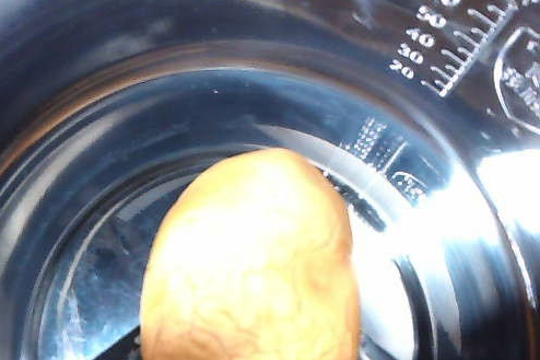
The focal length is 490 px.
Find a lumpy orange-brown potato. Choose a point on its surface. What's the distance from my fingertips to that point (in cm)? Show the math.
Where the fingertips would meet: pixel (252, 337), depth ≈ 13.4 cm
Lumpy orange-brown potato: pixel (249, 310), depth ≈ 9.1 cm
Forward = object depth - fingertip depth = 9.1 - 13.4 = -4.3 cm
Right of the fingertips ≈ 0.0 cm
Down from the fingertips ≈ -1.3 cm
Total distance = √(forward² + right² + down²) = √((-4.3)² + 0.0² + (-1.3)²) = 4.5 cm
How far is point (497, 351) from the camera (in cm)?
14.3
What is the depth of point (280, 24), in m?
0.130
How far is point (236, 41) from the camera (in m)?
0.137
